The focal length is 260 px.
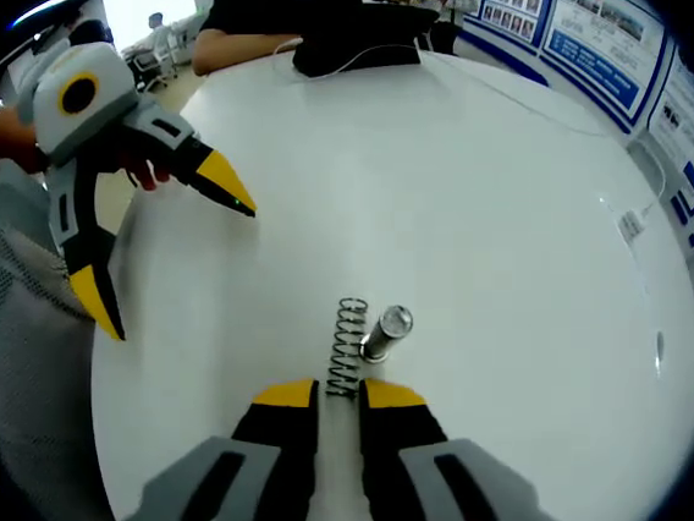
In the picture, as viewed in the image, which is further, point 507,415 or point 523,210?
point 523,210

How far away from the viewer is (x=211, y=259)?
15.7 cm

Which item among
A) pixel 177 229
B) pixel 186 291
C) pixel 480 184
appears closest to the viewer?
pixel 186 291

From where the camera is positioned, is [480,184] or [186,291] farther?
[480,184]

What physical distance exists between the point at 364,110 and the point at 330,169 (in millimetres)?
110

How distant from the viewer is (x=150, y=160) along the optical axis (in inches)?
5.31

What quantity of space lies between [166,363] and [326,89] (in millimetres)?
336

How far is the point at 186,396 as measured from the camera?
11.3cm

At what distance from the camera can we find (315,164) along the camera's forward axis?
20.2cm

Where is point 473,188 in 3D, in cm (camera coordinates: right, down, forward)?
(10.8, -6.1, 19.6)

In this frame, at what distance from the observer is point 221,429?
107 mm

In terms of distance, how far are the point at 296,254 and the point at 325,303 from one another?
0.038 meters

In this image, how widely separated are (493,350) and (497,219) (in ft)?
0.345

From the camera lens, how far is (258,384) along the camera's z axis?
12.2 cm

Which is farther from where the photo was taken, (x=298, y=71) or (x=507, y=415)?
(x=298, y=71)

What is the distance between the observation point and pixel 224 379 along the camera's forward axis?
12.1 cm

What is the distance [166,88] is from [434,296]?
12.013ft

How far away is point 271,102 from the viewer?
0.264 metres

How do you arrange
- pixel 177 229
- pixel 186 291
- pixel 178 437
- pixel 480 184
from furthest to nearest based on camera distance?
1. pixel 480 184
2. pixel 177 229
3. pixel 186 291
4. pixel 178 437

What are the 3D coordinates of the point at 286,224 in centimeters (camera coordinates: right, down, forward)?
(-4.1, -2.5, 17.2)

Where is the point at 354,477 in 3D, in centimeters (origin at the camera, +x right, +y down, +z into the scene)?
(0.5, 11.2, 9.8)

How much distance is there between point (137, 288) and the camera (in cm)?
14.4

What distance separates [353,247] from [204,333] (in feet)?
0.353
